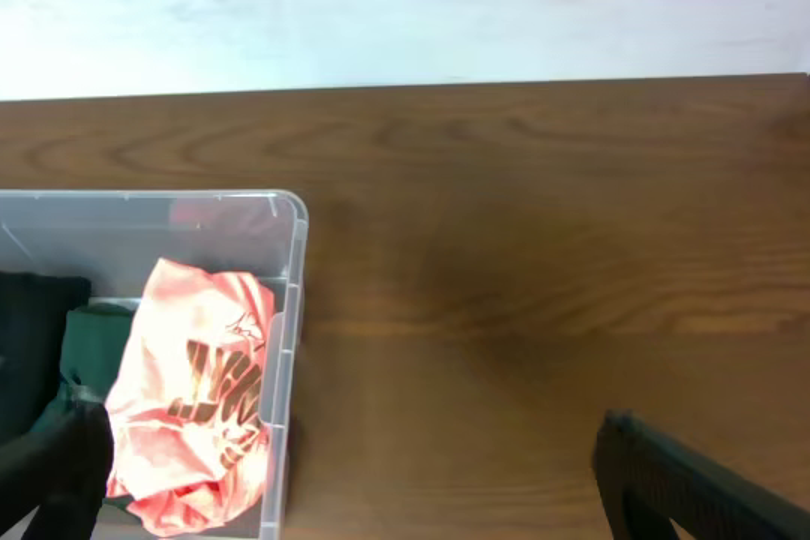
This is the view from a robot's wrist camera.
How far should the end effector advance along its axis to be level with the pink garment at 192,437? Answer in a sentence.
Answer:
Along the gripper's pointing direction, the pink garment at 192,437 lies ahead of the fingertips by 21.4cm.
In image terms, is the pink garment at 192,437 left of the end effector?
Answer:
yes
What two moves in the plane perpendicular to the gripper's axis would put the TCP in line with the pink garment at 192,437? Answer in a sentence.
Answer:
To center the pink garment at 192,437 on the tool axis, the gripper moves 12.5cm to the left and 20.3cm down.
